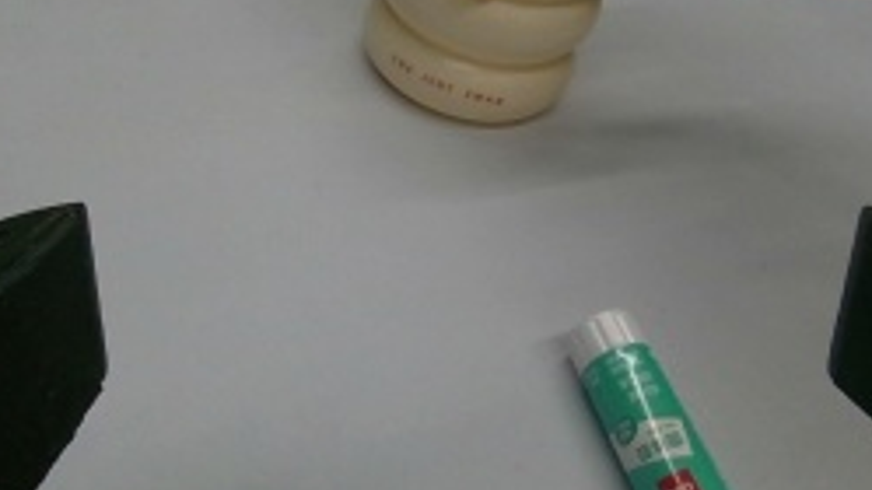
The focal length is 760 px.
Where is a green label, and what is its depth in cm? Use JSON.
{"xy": [660, 453], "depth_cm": 22.4}
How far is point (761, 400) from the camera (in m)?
0.276
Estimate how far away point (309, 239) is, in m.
0.279
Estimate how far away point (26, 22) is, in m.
0.326
